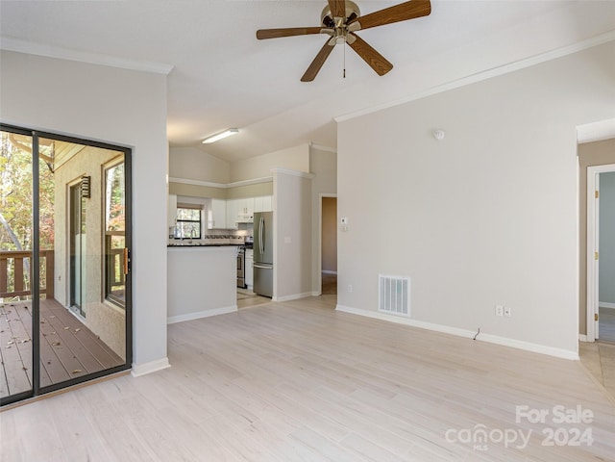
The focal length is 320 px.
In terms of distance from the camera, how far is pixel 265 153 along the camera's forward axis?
25.0 feet

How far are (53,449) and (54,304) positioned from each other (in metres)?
1.33

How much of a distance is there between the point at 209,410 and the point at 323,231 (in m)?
7.60

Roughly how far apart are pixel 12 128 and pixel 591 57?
5158 mm

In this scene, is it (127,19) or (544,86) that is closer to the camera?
(127,19)

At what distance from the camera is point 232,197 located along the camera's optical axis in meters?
8.19

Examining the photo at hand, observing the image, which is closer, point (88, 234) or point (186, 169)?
point (88, 234)

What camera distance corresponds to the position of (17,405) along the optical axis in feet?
7.87

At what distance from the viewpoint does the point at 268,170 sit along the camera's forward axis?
759 centimetres

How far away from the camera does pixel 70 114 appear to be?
104 inches

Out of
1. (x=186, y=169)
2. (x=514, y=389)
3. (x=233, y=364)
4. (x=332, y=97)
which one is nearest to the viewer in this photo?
(x=514, y=389)

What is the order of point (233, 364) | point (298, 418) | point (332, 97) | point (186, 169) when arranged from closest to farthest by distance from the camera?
point (298, 418) → point (233, 364) → point (332, 97) → point (186, 169)

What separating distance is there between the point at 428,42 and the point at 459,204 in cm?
188

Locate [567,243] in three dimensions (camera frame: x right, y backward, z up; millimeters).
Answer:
(2664, -3301, -123)

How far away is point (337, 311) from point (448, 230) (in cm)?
217

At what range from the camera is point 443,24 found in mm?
3080

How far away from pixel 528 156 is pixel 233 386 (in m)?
3.80

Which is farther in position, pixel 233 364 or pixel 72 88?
pixel 233 364

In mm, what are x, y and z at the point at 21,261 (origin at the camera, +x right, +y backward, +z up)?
(-2308, -2600, -244)

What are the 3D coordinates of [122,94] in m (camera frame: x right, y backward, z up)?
(-1.67, -2.91, 1.23)

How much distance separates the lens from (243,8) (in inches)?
103

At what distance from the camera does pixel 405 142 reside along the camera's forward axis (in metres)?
4.56

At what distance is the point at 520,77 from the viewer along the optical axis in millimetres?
3574
